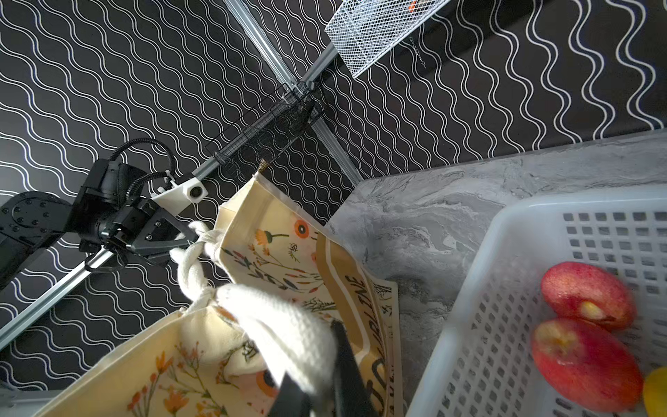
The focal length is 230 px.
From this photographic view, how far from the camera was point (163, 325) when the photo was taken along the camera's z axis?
0.263 meters

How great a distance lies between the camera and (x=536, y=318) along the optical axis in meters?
0.242

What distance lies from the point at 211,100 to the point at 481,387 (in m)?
0.836

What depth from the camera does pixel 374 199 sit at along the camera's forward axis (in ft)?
2.363

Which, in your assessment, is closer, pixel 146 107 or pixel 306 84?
pixel 146 107

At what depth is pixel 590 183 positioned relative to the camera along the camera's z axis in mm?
330

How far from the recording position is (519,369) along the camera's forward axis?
224 millimetres

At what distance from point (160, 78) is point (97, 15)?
17.6cm

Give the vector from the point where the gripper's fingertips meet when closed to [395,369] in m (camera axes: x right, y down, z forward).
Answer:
(0.095, 0.147, 0.201)

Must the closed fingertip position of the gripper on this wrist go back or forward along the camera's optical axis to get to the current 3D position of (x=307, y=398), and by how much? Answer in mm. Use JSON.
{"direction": "back", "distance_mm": 34}

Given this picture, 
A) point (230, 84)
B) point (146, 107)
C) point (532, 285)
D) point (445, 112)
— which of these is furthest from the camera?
point (230, 84)

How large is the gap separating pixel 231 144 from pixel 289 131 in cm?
21.1

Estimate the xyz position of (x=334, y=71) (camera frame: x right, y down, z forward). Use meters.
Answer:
(0.036, -0.369, 0.700)

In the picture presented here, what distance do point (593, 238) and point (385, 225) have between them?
0.376m

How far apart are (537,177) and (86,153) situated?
0.966 metres

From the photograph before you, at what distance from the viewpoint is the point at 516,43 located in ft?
1.295

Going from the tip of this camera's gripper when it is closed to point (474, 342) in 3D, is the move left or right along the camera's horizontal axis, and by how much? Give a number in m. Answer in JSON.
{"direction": "right", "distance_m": 0.142}

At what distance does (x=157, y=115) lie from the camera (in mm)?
648

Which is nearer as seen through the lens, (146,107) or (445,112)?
(445,112)

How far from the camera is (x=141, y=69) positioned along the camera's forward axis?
0.630 meters

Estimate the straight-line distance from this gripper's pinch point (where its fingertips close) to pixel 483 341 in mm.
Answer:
208

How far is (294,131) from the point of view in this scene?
32.35 inches

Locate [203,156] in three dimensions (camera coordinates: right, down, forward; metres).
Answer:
(-0.359, -0.133, 0.706)

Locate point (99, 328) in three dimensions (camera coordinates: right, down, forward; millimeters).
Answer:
(-559, 295, 585)

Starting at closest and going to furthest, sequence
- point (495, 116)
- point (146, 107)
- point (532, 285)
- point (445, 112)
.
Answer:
point (532, 285), point (495, 116), point (445, 112), point (146, 107)

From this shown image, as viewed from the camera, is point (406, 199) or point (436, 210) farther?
point (406, 199)

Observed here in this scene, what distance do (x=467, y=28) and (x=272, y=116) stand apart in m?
0.578
